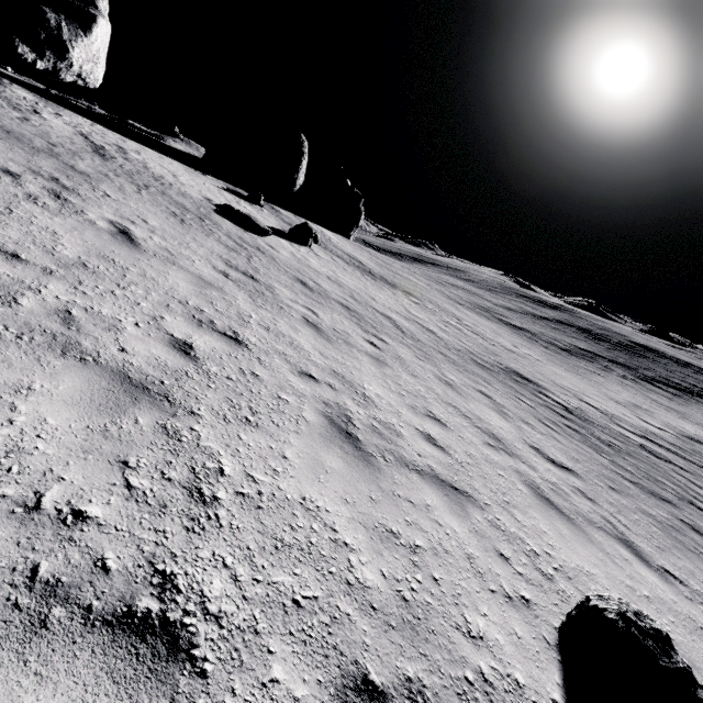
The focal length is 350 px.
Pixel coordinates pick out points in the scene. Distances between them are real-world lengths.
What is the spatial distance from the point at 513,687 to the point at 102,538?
3.25 meters

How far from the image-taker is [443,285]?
150 feet

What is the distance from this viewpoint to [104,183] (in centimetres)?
959

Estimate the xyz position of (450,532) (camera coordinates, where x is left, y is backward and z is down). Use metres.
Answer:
(-1.16, -4.10, 2.11)

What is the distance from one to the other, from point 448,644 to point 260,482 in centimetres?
203

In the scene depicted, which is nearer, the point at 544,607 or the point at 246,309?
the point at 544,607

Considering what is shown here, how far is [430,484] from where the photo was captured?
478 centimetres

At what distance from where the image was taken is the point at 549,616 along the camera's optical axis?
368 centimetres

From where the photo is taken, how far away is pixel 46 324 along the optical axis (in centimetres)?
362

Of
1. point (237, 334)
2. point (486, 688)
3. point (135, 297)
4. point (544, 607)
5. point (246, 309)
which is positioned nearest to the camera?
point (486, 688)

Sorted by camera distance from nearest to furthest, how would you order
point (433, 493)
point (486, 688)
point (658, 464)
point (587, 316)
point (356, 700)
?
point (356, 700), point (486, 688), point (433, 493), point (658, 464), point (587, 316)

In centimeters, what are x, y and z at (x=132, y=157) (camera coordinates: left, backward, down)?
(976, -1565, -863)

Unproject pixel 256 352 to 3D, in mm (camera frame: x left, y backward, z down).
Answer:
(1517, -5613, 9)

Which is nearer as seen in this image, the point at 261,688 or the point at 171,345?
the point at 261,688

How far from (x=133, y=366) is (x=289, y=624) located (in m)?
2.91

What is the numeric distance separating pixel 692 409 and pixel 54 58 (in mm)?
40481

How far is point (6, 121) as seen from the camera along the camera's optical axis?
9.84 meters

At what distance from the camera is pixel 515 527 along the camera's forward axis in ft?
16.1

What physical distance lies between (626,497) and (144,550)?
419 inches

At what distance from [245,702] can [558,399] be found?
17.7 meters

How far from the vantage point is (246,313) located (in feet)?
22.4

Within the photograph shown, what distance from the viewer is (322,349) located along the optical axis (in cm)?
731
